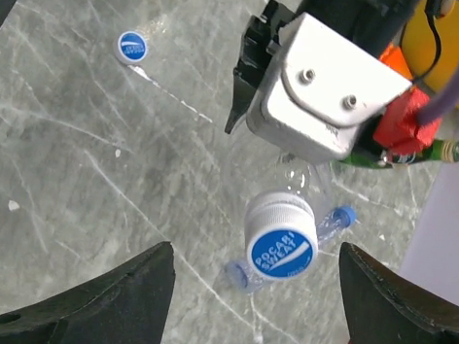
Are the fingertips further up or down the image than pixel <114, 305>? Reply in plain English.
The fingertips are further up in the image.
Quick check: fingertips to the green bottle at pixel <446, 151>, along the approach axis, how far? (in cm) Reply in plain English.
The approach-axis offset between the TCP and the green bottle at pixel <446, 151> is 25.3cm.
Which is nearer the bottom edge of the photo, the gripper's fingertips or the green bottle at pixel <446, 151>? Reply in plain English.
The gripper's fingertips are nearer the bottom of the photo than the green bottle at pixel <446, 151>.
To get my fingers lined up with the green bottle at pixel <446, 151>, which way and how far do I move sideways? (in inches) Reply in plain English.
The side-to-side move that centers the gripper on the green bottle at pixel <446, 151> is 8.3in right.
